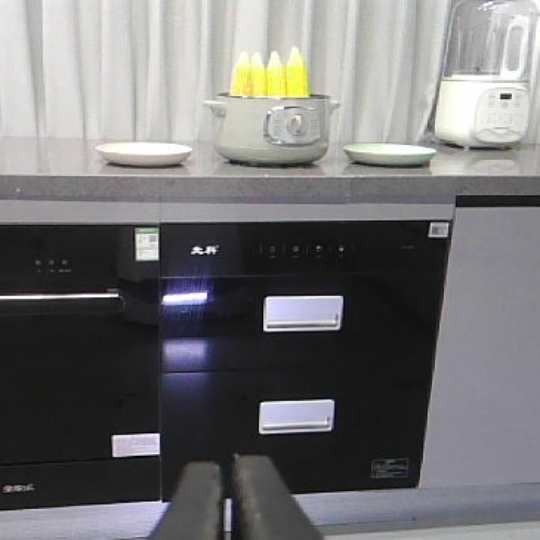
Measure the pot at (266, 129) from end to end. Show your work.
True span ≈ 22.3 cm
Edges: (217, 129), (327, 130)
Span in pixels = √((327 - 217)² + (130 - 129)²) = 110 px
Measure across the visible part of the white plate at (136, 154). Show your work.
True span ≈ 17.2 cm
Edges: (101, 154), (188, 154)
Span in pixels = 188 - 101 = 87 px
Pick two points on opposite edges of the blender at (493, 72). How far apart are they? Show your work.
True span ≈ 23.1 cm
Edges: (442, 68), (531, 76)
Span in pixels = √((531 - 442)² + (76 - 68)²) = 89 px
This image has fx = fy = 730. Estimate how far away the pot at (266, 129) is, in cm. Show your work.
Depth = focal length × true span / span in pixels = 730 × 22.3 / 110 = 148.0 cm
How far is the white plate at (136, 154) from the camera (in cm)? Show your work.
Depth = focal length × true span / span in pixels = 730 × 17.2 / 87 = 144.3 cm
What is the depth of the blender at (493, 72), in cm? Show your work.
Depth = focal length × true span / span in pixels = 730 × 23.1 / 89 = 189.5 cm
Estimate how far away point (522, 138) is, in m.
1.87
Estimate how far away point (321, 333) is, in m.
1.52
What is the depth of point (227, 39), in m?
1.90
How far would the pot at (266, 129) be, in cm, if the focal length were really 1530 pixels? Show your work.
Depth = focal length × true span / span in pixels = 1530 × 22.3 / 110 = 310.2 cm
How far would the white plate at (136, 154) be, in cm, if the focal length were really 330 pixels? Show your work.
Depth = focal length × true span / span in pixels = 330 × 17.2 / 87 = 65.2 cm
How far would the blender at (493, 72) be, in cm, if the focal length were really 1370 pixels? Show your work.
Depth = focal length × true span / span in pixels = 1370 × 23.1 / 89 = 355.6 cm
